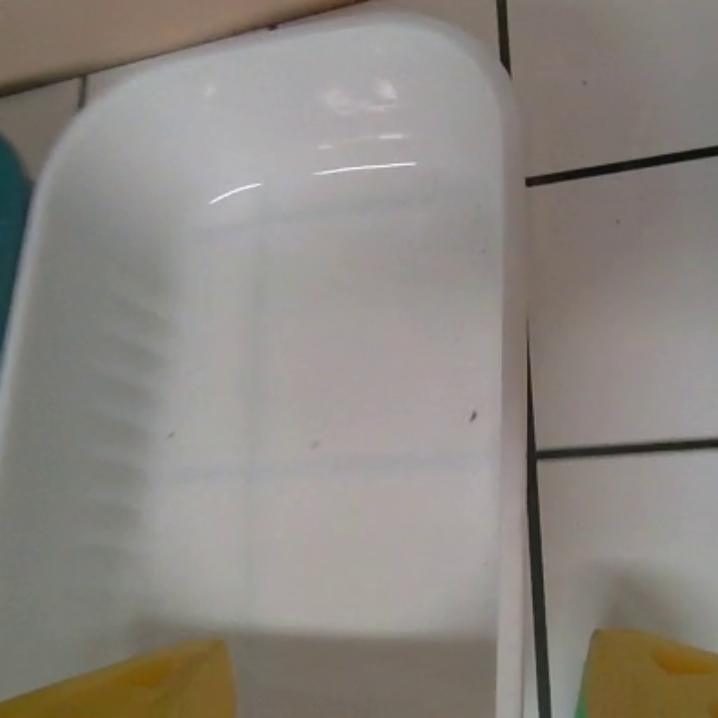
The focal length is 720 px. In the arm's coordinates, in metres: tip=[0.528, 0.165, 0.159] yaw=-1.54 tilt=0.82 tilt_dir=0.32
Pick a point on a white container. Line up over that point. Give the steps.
White container: pixel (255, 446)
Where the gripper would land: (502, 657)
Error right in the image ≈ -0.098 m
Error up in the image ≈ 0.073 m
Image right, in the arm's axes = (cos(yaw), sin(yaw)) = (cos(-1.54), sin(-1.54)) = (0.031, -1.000)
Image up, in the arm's axes = (-sin(yaw), cos(yaw)) = (1.000, 0.031)
Move = error right × image right + error up × image up = -0.098 × (0.031, -1.000) + 0.073 × (1.000, 0.031) = (0.070, 0.100) m
New position = tip + move = (0.528, 0.165) + (0.070, 0.100) = (0.598, 0.265) m
Distance to move = √(0.070² + 0.100²) = 0.122 m
Lined up before the move (within 0.02 m)? 0.122 ≥ 0.02, so no
